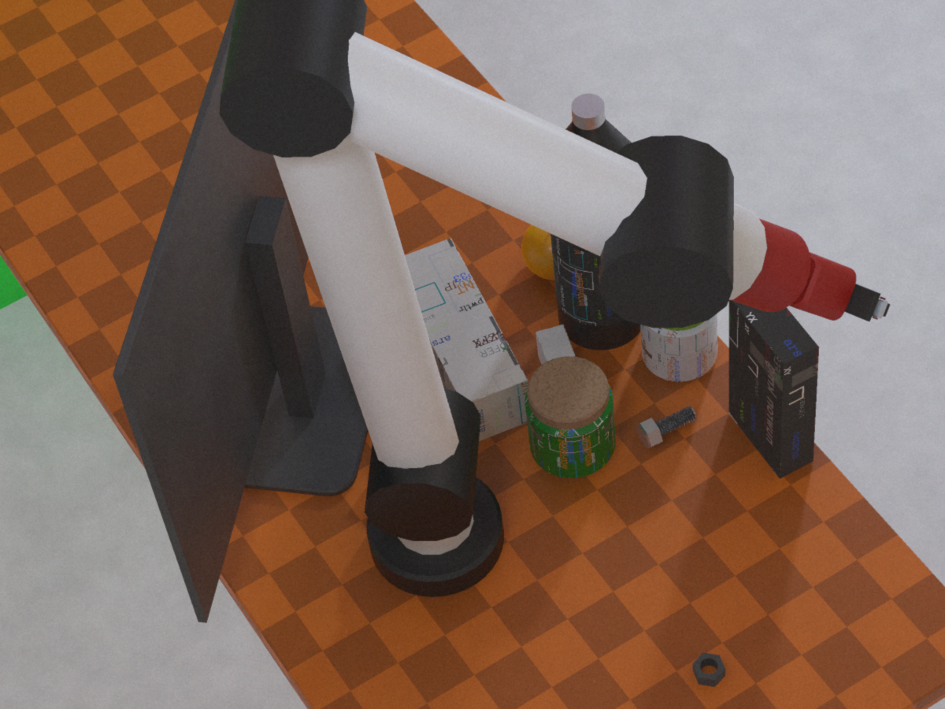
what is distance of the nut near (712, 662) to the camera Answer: Roughly 2.18 metres
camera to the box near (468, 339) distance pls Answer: Roughly 2.34 metres
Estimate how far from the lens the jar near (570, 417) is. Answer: Roughly 2.24 metres
